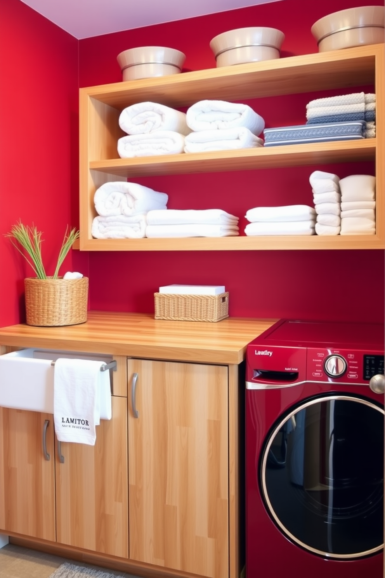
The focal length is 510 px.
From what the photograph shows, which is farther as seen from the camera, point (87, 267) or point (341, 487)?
point (87, 267)

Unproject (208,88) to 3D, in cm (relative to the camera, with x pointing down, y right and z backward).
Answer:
(-87, 7, -221)

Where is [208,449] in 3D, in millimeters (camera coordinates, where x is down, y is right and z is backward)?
(549, 57, -1736)

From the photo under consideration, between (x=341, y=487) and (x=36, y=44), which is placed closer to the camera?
(x=341, y=487)

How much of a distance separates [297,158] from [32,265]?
1.26m

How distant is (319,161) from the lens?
7.13 ft

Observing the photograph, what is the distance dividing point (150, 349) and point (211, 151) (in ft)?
2.88

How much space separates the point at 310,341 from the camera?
5.73ft

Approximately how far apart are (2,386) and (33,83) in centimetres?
138

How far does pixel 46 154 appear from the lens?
96.0 inches

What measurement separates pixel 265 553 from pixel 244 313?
105 cm

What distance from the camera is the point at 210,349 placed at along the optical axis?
1.69m

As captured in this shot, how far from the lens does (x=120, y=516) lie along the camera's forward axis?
6.16 feet

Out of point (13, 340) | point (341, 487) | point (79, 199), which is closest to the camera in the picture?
point (341, 487)

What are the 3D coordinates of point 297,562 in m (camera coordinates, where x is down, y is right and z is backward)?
(0.92, 0.35, -1.70)

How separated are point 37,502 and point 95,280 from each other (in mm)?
1153

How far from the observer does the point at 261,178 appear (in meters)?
2.36

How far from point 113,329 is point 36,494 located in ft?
2.34

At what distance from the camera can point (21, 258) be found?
2.30 meters

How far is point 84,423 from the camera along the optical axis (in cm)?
181

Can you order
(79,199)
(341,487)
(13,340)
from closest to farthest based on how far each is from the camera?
(341,487), (13,340), (79,199)

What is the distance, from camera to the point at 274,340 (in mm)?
1772
